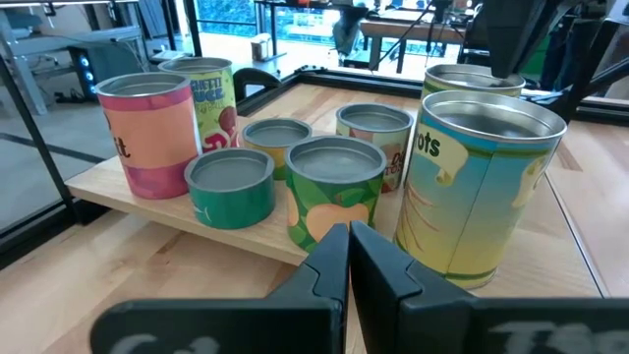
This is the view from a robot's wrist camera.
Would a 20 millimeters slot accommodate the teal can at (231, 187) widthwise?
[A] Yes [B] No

[B] No

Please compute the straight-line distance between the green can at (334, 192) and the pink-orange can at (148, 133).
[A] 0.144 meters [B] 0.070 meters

[A] 0.144 meters

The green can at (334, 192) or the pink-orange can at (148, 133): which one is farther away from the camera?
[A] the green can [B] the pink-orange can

[B] the pink-orange can

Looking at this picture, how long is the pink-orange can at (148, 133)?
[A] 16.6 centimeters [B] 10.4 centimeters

[B] 10.4 centimeters

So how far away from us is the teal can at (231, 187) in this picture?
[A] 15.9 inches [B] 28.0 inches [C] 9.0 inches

[C] 9.0 inches

